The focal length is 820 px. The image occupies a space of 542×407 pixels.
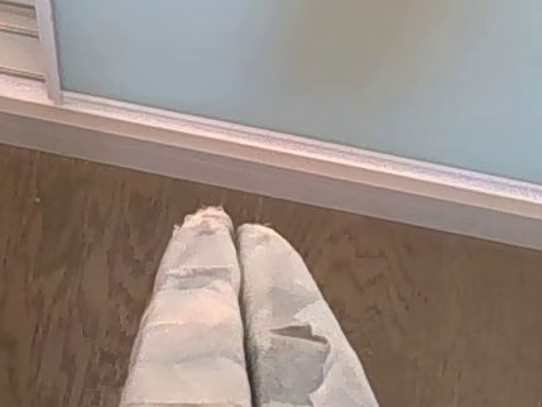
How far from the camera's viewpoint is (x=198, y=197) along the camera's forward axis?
2.452 ft

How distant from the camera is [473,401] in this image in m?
0.74

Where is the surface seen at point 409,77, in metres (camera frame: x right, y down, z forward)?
(0.092, -0.084, 0.588)

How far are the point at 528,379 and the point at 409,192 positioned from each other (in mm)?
204

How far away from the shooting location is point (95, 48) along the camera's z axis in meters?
0.60

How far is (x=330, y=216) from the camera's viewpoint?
0.77m

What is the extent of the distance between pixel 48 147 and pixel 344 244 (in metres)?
0.28

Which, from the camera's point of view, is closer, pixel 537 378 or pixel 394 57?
pixel 394 57

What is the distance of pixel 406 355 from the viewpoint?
0.74 m

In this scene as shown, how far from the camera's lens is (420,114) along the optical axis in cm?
63.0

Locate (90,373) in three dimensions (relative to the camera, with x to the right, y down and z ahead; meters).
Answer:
(-0.153, 0.144, 0.670)

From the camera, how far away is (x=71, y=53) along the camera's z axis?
2.006ft

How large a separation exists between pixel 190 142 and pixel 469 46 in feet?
0.80

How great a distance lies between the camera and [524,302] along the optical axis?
2.565 feet

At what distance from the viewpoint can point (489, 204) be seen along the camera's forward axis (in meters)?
0.73

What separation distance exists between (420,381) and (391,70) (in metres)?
0.29

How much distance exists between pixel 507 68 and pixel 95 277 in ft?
1.20

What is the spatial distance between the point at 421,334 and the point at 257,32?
0.33m

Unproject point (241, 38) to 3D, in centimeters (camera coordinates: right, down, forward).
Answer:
(-2.2, -11.1, 57.0)
